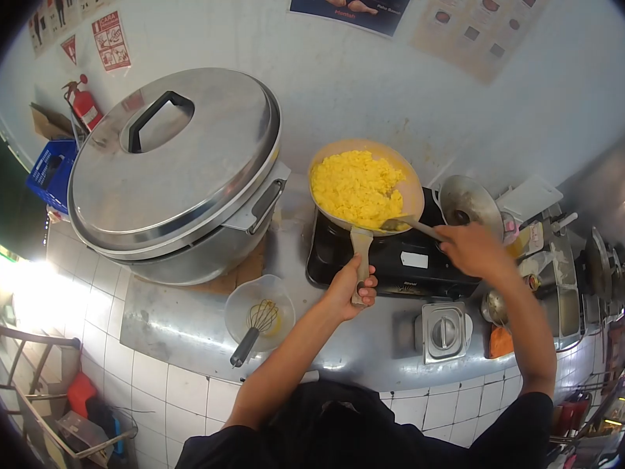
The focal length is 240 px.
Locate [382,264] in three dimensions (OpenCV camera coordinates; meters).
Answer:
(0.200, 0.087, 0.666)

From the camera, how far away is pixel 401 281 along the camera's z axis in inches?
25.46

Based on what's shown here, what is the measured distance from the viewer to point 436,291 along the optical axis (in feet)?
2.184

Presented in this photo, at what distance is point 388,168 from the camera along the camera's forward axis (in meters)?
0.654

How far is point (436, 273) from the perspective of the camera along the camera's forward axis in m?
0.635

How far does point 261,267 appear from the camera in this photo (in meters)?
0.700

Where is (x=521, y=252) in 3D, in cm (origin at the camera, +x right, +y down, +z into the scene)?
(80.3, 7.1, 66.3)

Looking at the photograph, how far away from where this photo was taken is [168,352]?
1.777 feet

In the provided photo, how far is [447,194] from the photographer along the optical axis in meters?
0.678

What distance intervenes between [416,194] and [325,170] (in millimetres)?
260

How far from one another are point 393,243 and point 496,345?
594 millimetres

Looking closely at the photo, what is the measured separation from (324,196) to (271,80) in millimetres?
496

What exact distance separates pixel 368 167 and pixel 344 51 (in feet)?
1.260

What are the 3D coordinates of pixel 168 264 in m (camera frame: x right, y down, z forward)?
(-0.369, 0.075, 0.532)

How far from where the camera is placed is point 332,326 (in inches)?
14.77

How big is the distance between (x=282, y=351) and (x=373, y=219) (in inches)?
15.08

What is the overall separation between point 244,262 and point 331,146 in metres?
0.416

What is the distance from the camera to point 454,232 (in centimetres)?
33.7
